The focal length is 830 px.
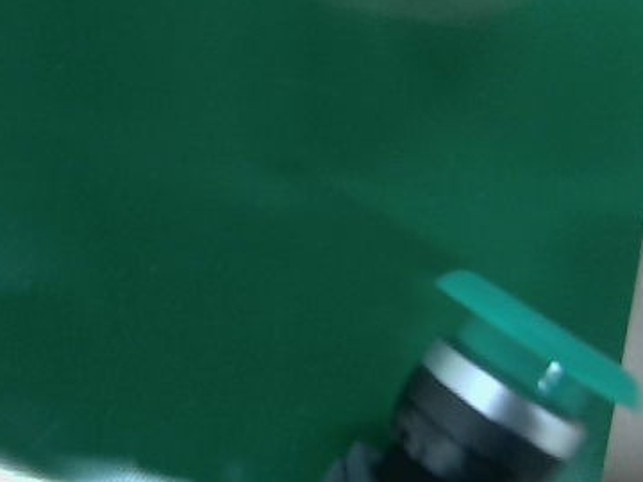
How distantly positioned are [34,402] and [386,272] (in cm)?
7.9

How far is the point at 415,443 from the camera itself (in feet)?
0.466

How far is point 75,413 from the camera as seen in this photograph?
0.171m

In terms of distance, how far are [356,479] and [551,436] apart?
0.034 metres

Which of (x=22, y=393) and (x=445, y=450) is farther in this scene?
(x=22, y=393)

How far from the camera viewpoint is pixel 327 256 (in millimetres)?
177

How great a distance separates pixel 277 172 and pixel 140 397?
0.183 feet

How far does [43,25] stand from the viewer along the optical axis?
0.559ft

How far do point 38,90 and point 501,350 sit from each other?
0.106m

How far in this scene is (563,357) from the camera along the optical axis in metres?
0.141

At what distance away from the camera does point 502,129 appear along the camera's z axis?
180 mm

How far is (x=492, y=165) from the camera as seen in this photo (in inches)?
7.09

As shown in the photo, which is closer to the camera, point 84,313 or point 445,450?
point 445,450

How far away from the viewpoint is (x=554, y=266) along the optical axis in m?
0.182

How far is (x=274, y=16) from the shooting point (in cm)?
17.6

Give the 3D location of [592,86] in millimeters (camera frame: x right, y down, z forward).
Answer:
(58, -33, 182)

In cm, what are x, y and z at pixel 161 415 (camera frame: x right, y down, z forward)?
(-3.4, 3.7, 17.3)

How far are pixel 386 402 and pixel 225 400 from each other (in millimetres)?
34

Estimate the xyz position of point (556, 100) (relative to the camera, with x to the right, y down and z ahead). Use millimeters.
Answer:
(51, -30, 182)

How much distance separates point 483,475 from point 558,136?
79 mm
